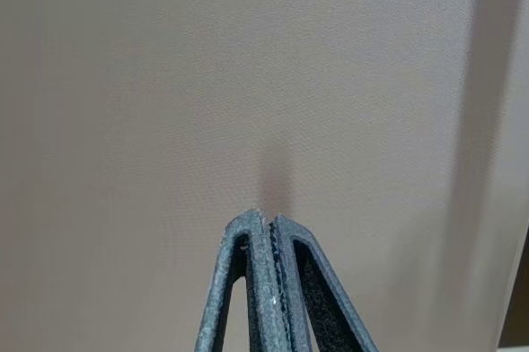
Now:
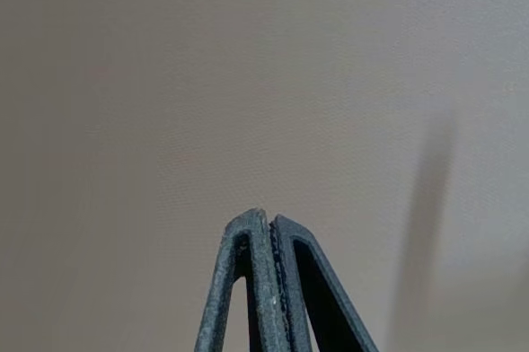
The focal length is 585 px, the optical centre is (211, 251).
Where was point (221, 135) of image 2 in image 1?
[60, 153]
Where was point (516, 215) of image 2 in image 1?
[370, 230]
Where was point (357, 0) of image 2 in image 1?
[168, 25]
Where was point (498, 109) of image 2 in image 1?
[330, 128]
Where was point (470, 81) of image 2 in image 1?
[295, 102]
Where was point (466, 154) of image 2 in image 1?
[307, 171]
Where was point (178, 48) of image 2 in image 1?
[2, 71]
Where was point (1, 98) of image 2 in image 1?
out of view
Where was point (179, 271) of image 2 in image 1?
[45, 283]
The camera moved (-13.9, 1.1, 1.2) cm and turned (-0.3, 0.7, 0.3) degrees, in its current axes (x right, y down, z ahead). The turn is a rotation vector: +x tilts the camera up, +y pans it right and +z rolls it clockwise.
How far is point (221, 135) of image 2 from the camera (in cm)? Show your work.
Same point in image 1: (60, 153)
Lens distortion: small
Corrected for the turn = (60, 153) rotated by (0.3, -0.7, -0.3) degrees = (52, 150)
Disparity in x = 52 - 221 = -169 px
Pixels from centre = 52 - 211 = -159 px
Depth = (focal length × move right - pixels from centre × move ahead) / disparity = (585 × (-13.9) - (-159) × 1.2) / (-169) = (-8131.5 - (-190.8)) / (-169) = -7940.7 / (-169) = 47.0 cm
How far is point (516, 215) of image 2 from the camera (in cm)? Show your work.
Same point in image 1: (370, 230)
Lens distortion: small
Corrected for the turn = (370, 230) rotated by (0.3, -0.7, -0.3) degrees = (362, 226)
Disparity in x = 362 - 516 = -154 px
Pixels from centre = 362 - 211 = 151 px
Depth = (focal length × move right - pixels from centre × move ahead) / disparity = (585 × (-13.9) - 151 × 1.2) / (-154) = (-8131.5 - 181.2) / (-154) = -8312.7 / (-154) = 54.0 cm
